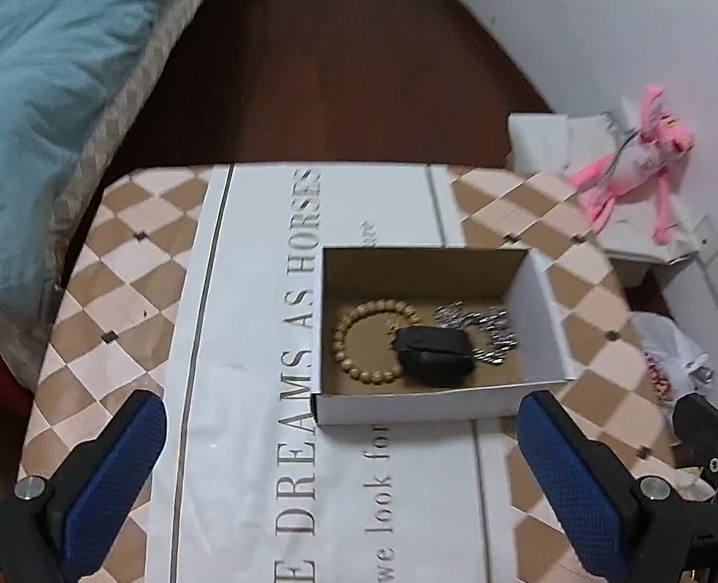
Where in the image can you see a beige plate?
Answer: I can't tell, because I don't see any beige plate.
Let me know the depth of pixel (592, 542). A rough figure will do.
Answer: 73 millimetres
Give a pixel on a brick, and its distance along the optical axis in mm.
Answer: The camera can't see the brick from here.
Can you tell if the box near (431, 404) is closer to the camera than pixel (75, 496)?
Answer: Nope
